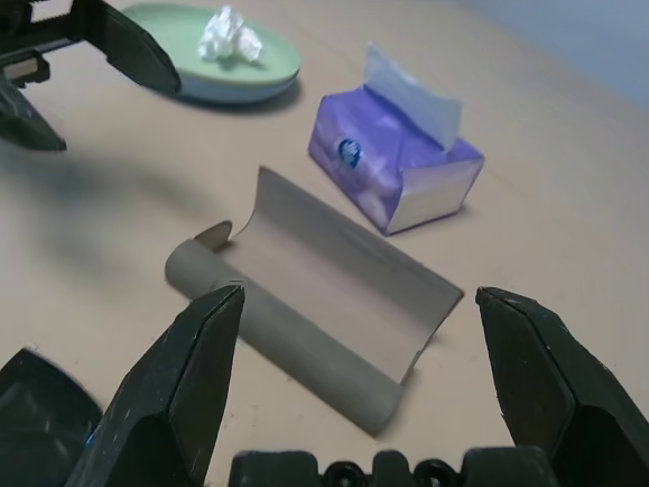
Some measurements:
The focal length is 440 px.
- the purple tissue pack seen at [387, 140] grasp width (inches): 4.0
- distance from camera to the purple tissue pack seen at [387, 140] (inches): 13.6
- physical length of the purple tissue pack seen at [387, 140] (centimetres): 14.5
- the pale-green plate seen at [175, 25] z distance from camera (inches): 19.4
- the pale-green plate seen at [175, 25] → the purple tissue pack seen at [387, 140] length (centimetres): 31.2
